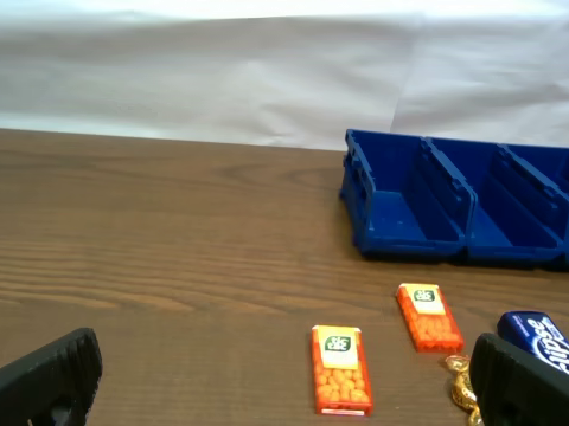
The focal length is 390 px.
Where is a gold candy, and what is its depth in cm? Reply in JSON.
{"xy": [458, 362], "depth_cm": 29.6}
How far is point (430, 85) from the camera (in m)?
0.563
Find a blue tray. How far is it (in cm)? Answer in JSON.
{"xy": [449, 205], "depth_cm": 39.6}
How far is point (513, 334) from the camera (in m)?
0.305
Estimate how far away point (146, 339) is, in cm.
29.4
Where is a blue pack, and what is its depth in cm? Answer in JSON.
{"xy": [526, 329], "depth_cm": 30.1}
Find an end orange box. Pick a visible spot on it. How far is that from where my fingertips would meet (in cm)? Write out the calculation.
Where the fingertips would meet: at (278, 356), depth ≈ 9.6 cm
End orange box: at (436, 336), depth ≈ 30.7 cm
Ahead = object depth - fingertip depth = 30.7 - 9.6 = 21.1 cm
Right of the fingertips ≈ 12.8 cm
Down from the fingertips ≈ 6.3 cm
Distance = sqrt(ahead^2 + right^2 + down^2) = sqrt(21.1^2 + 12.8^2 + 6.3^2) = 25.5 cm
